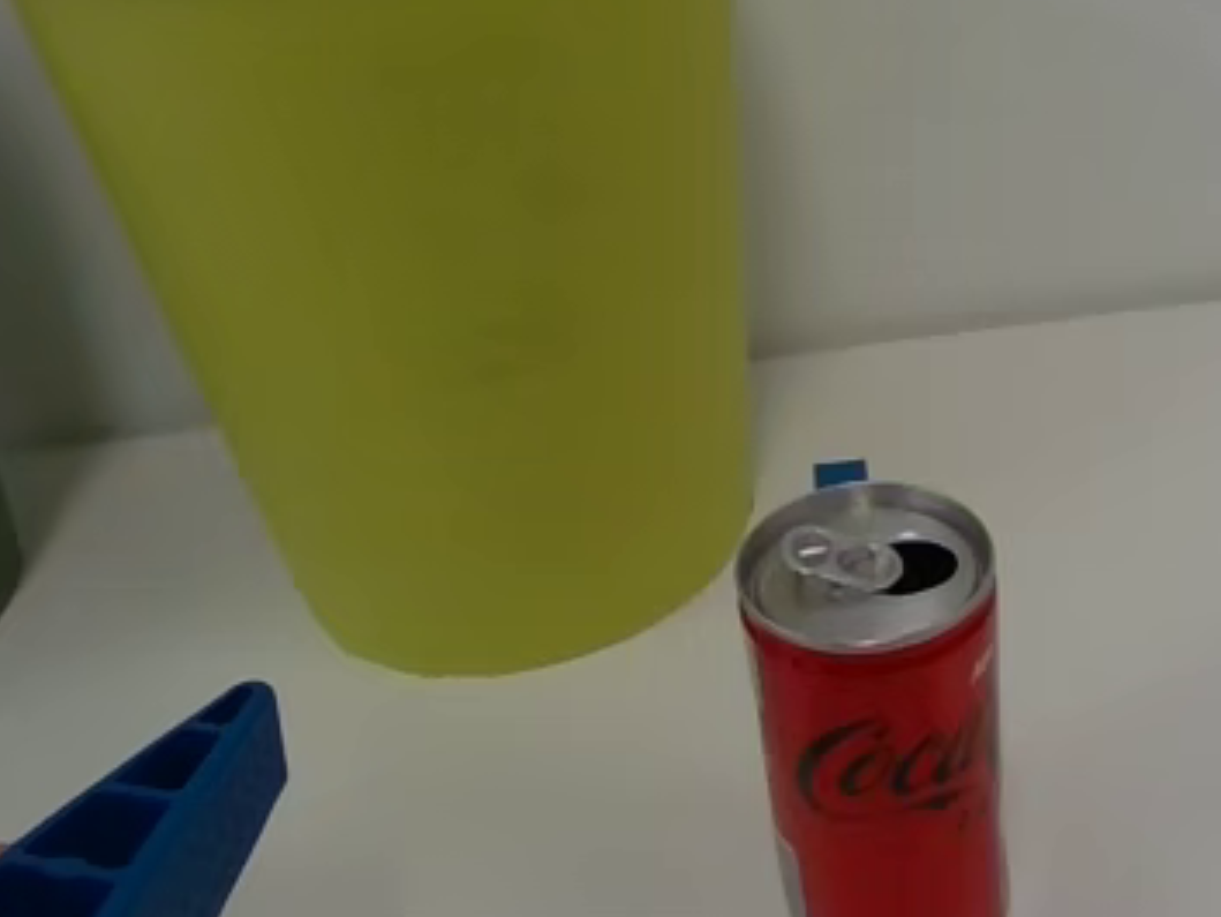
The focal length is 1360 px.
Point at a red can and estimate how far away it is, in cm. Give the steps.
Location: (876, 728)
Edges: (764, 728), (999, 720)
Apparent span = sqrt((999 - 764)^2 + (728 - 720)^2) = 235 px
Actual span ≈ 4.8 cm
Depth = focal length * actual span / apparent span = 1360 * 4.8 / 235 = 27.8 cm
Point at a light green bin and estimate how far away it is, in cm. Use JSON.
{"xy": [430, 233], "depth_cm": 32.8}
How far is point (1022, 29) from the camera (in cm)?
51.0
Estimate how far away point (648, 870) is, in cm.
33.7
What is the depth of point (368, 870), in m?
0.347
